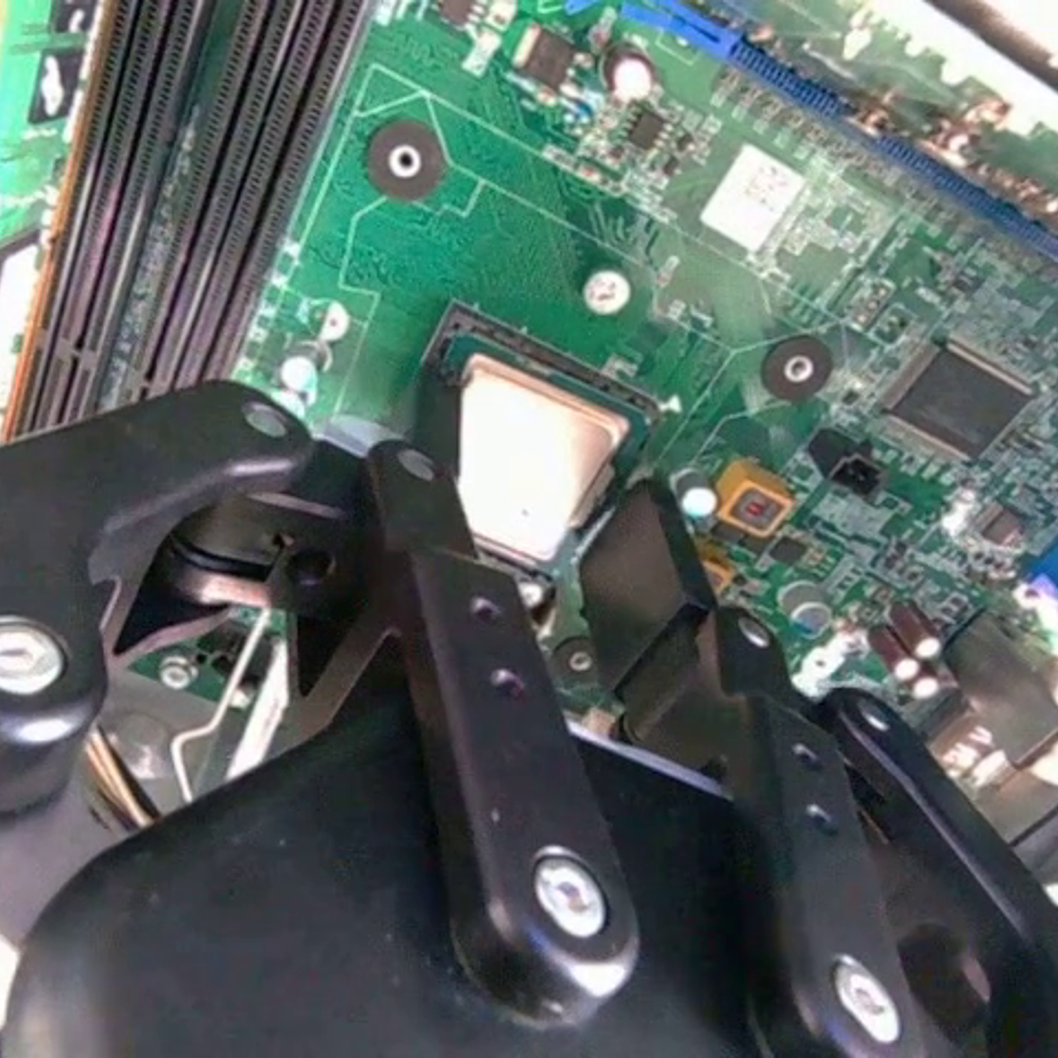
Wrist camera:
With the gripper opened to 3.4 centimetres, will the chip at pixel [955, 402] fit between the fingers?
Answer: yes
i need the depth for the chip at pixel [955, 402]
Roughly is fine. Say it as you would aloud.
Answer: sixteen centimetres
